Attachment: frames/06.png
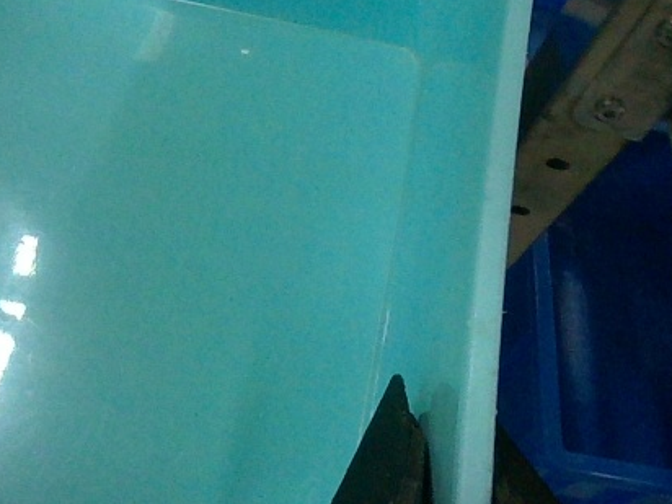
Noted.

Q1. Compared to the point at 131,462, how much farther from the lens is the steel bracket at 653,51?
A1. 10.7 centimetres

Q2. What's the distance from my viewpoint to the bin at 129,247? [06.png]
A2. 18.5 centimetres

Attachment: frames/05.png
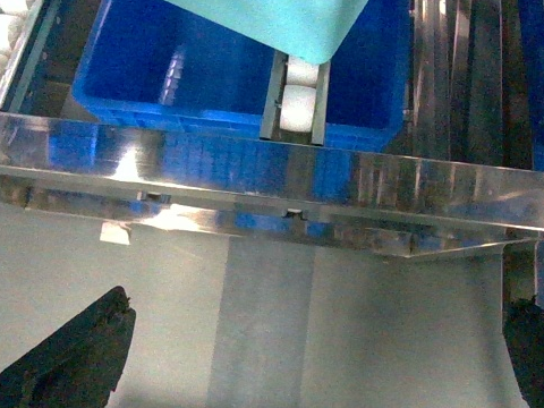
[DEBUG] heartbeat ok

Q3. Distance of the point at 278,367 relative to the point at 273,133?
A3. 73.2 centimetres

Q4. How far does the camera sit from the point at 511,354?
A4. 9.9 centimetres

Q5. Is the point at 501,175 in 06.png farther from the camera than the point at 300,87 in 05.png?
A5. No

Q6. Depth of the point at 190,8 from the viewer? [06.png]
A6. 21.0 centimetres

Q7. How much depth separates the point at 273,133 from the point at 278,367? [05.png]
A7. 62.4 centimetres

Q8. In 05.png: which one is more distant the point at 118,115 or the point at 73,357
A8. The point at 118,115

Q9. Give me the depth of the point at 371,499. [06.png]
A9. 7.2 centimetres

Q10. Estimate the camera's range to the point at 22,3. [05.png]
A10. 34.9 centimetres

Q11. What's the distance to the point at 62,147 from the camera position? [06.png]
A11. 19.3 centimetres

